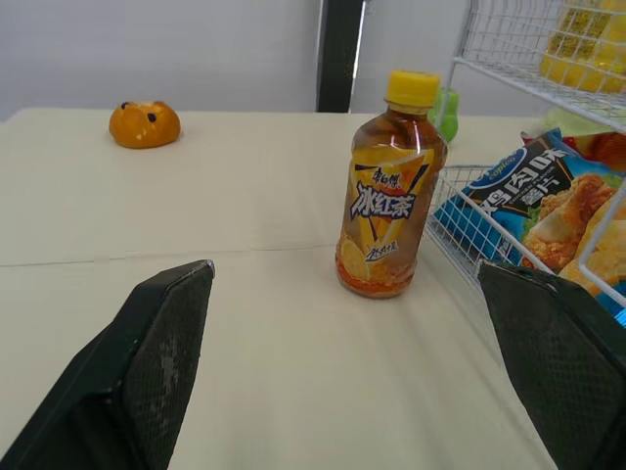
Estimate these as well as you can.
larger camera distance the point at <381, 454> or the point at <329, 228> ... The point at <329, 228>.
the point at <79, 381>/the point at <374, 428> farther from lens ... The point at <374, 428>.
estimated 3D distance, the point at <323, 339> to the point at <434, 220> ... 6.9 inches.
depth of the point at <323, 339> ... 10.0 inches.
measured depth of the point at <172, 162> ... 18.1 inches.
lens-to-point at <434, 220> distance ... 14.3 inches.
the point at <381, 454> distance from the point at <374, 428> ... 0.6 inches.
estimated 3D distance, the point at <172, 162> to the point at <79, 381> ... 17.2 inches.
